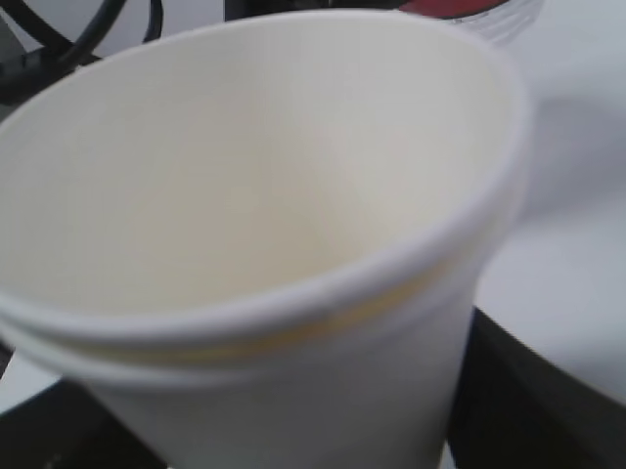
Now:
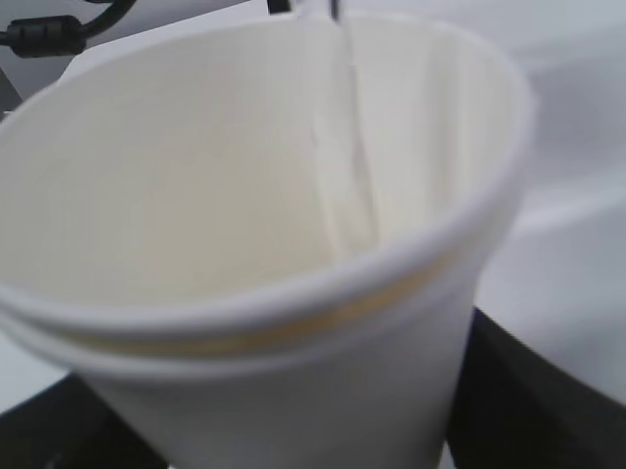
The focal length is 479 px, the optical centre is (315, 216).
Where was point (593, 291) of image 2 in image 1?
out of view
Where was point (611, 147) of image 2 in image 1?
out of view
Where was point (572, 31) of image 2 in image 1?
[609, 25]
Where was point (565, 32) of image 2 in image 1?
[603, 26]
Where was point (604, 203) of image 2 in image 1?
out of view
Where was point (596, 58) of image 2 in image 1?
out of view
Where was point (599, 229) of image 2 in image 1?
out of view
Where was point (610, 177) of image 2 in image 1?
out of view
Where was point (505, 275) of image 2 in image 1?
[562, 258]
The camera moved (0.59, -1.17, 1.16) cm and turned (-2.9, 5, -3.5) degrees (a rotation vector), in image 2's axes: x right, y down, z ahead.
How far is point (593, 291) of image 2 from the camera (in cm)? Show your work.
In image 1: out of view, so can't triangulate
Depth by eye ≈ 19.1 cm
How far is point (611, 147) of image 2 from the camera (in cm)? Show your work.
In image 1: out of view, so can't triangulate
Depth by eye ≈ 25.5 cm
